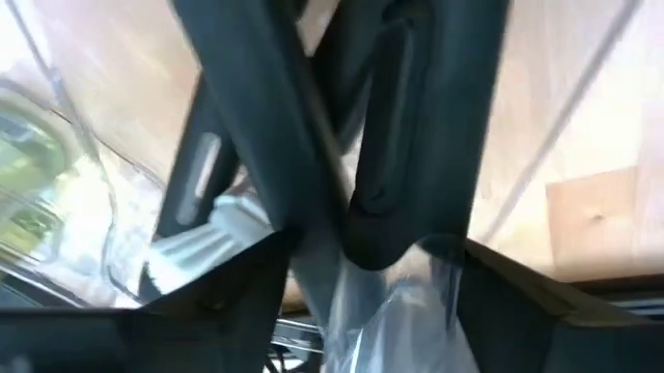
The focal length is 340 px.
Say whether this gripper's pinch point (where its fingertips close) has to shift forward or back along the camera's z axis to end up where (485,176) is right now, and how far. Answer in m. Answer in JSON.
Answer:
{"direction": "forward", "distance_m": 0.107}

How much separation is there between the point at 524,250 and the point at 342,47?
0.731ft

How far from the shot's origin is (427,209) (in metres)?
0.086

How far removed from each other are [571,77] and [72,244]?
0.445 meters

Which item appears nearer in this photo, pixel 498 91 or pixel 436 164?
pixel 436 164

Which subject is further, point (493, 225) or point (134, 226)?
point (134, 226)

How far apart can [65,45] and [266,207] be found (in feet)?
0.651

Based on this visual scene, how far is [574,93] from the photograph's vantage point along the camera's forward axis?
0.576 ft

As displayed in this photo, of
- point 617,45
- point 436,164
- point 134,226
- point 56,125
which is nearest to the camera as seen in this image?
point 436,164

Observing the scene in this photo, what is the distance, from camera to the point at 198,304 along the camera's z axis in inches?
2.42

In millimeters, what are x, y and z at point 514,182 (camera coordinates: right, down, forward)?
(116, -5, 216)

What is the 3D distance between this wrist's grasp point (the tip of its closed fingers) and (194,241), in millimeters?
64

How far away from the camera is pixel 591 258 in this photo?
247 mm

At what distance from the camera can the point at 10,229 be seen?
0.344m

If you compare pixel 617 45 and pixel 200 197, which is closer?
pixel 200 197

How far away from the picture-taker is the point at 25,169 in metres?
0.270

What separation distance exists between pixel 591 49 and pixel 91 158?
1.096 ft

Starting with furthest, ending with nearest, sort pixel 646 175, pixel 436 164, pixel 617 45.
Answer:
pixel 646 175
pixel 617 45
pixel 436 164

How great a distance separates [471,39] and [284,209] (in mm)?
67

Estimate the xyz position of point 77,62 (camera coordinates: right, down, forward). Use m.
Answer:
(-0.163, -0.081, 0.210)

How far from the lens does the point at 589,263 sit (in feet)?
0.821

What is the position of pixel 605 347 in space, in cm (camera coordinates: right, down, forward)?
(3.9, 2.3, 4.8)

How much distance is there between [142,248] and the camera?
12.98 inches

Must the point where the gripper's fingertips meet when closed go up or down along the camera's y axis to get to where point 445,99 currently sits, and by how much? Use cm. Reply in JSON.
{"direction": "up", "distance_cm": 4.1}

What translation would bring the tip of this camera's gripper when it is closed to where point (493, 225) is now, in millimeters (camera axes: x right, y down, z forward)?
(104, 6, 132)

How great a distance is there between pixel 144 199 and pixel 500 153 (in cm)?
27.4

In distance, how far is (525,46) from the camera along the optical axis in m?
0.165
